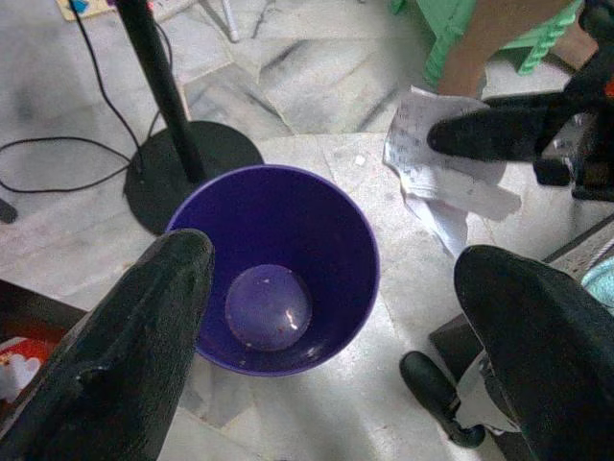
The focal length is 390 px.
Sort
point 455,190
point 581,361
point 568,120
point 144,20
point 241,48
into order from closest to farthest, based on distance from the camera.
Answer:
point 581,361 < point 568,120 < point 455,190 < point 144,20 < point 241,48

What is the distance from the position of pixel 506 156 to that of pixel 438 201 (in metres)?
0.046

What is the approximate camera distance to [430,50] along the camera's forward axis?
1061mm

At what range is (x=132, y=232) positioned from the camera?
0.789 metres

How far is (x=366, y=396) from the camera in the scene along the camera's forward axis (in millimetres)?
717

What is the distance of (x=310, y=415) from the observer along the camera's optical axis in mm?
695

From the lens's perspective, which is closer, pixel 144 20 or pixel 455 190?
pixel 455 190

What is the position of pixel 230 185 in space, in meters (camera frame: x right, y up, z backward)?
(-0.108, 0.062, -0.537)

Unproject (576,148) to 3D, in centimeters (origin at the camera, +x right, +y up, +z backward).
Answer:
(11.7, 3.6, -17.0)

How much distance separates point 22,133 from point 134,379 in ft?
3.329

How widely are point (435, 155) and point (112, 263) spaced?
71.5 centimetres

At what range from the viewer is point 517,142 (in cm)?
18.4

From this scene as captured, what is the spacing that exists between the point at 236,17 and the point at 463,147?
39.37 inches

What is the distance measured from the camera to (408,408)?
0.717m

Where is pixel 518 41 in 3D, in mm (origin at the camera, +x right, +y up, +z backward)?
(514, 463, -947)

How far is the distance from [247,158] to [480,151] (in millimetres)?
702

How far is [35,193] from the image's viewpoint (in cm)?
79.9

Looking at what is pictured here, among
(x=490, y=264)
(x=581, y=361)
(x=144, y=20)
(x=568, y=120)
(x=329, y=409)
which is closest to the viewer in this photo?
(x=581, y=361)

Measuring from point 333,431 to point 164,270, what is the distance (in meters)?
0.710

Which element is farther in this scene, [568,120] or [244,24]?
[244,24]

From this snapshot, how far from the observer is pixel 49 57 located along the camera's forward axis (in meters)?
0.922

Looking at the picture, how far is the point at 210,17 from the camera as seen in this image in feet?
3.301

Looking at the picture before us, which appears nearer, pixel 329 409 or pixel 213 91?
pixel 329 409
